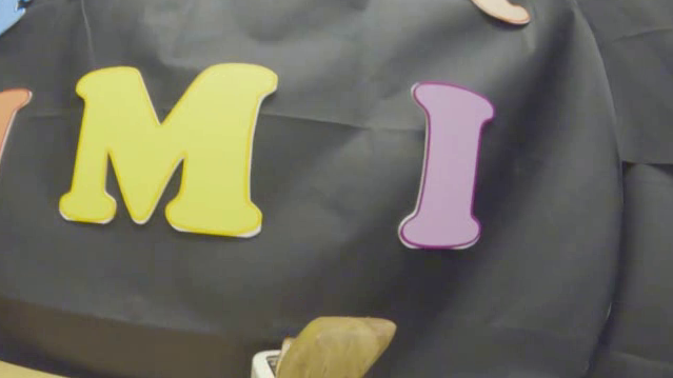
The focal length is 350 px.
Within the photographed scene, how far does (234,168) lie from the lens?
498mm

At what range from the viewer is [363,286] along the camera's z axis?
518 mm

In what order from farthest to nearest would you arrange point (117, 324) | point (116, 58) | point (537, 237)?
point (537, 237)
point (116, 58)
point (117, 324)

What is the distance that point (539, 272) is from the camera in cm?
56.8

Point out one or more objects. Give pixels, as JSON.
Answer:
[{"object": "wooden spoon", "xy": [332, 356]}]

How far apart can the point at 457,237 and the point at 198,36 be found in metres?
0.58

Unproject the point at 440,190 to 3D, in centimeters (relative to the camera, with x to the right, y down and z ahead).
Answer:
(16.5, -0.5, 53.5)

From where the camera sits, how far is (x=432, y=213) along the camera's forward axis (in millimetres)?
531

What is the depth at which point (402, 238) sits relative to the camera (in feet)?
1.72

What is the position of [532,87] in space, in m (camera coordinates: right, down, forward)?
(0.403, -0.259, 0.610)

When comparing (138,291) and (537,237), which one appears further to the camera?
(537,237)

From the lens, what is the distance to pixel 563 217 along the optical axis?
583 millimetres

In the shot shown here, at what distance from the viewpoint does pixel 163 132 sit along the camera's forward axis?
1.608 feet

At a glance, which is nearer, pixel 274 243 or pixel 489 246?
pixel 274 243

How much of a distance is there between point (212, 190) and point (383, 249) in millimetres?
276

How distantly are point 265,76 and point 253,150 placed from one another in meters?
0.15

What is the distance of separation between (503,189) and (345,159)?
289 mm

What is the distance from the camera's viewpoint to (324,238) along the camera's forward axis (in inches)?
19.81
